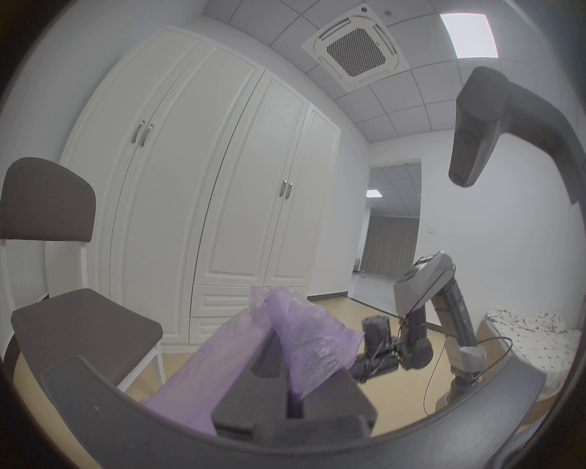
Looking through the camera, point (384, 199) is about 4.69 metres away.
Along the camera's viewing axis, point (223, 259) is 0.75 metres out.
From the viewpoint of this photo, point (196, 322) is 0.68 metres away.
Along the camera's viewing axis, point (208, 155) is 0.64 metres out.
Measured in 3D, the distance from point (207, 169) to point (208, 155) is 0.07 metres.
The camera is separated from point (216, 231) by 0.72 metres.
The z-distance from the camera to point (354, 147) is 2.35 metres.
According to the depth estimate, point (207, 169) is 0.65 metres from the camera.
